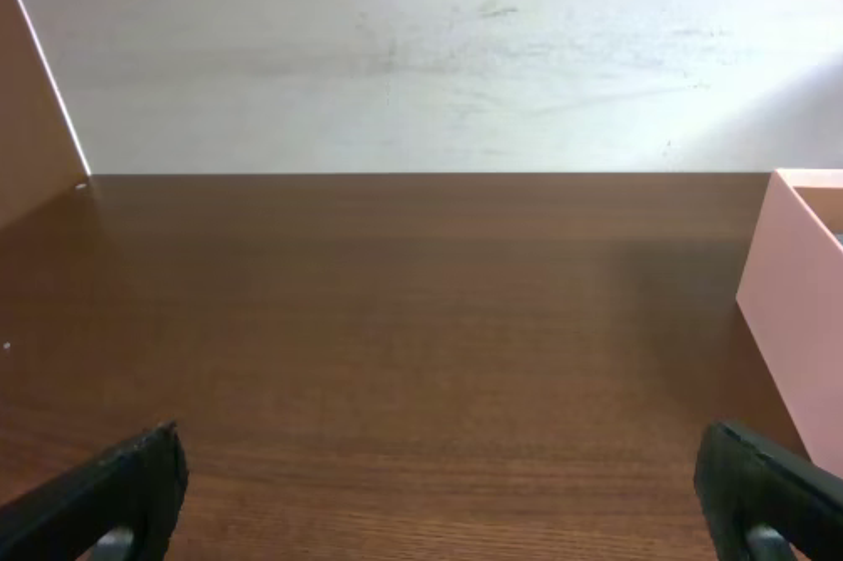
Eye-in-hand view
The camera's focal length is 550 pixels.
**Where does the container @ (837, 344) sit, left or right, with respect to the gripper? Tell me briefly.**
The container @ (837, 344) is positioned to the gripper's right.

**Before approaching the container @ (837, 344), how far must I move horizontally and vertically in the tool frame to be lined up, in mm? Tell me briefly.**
Go 192 mm to the right and 80 mm down.

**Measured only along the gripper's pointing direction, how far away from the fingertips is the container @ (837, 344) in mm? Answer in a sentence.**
The gripper's remaining advance to be level with the container @ (837, 344) is 149 mm.

